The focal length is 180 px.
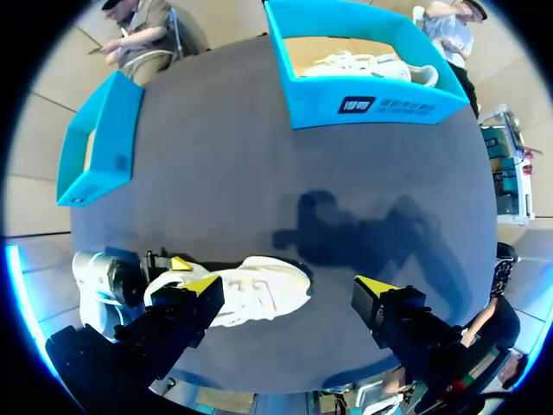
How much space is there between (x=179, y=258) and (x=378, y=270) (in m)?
0.382

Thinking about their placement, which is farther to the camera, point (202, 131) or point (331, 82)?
point (202, 131)

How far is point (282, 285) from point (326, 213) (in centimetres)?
14.3

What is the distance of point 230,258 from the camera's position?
1.045 feet

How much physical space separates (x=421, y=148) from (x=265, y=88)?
36.4 cm

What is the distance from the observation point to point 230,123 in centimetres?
31.8

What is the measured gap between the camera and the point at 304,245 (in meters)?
0.316

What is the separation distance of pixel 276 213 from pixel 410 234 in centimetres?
27.5

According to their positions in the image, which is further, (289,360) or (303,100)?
(289,360)

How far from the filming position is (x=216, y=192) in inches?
12.54

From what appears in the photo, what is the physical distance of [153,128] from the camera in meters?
0.322

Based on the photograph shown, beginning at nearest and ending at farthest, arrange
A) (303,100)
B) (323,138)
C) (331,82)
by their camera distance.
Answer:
(331,82), (303,100), (323,138)

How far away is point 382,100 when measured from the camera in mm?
223

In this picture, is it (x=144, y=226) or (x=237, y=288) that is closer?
(x=237, y=288)

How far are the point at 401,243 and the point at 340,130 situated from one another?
0.831 ft

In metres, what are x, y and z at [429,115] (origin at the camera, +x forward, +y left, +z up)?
(0.260, -0.304, 0.209)

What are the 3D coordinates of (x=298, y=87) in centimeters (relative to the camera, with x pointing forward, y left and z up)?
(18.7, -1.2, 15.5)

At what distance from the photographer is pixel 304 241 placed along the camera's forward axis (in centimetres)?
31.6

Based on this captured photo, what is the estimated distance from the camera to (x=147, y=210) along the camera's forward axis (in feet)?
1.056

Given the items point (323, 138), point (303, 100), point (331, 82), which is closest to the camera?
point (331, 82)

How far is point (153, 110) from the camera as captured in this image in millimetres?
322

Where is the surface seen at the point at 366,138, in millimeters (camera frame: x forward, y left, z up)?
(312, -153, 144)

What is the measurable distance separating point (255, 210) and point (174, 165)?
20.6 cm
